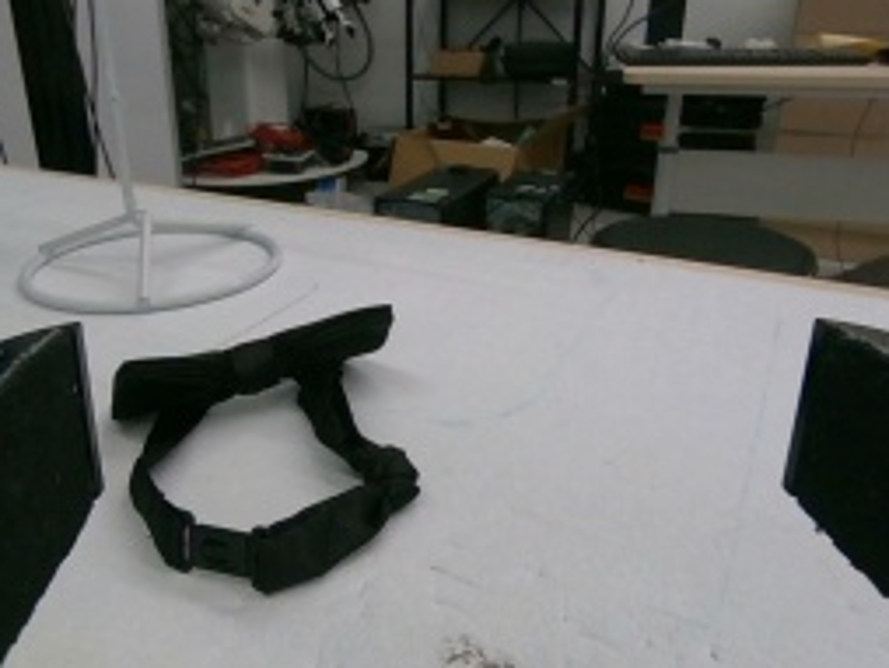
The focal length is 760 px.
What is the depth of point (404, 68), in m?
3.381
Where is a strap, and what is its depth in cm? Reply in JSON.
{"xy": [173, 386], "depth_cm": 24.7}
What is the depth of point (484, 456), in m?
0.239
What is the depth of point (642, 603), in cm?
18.0
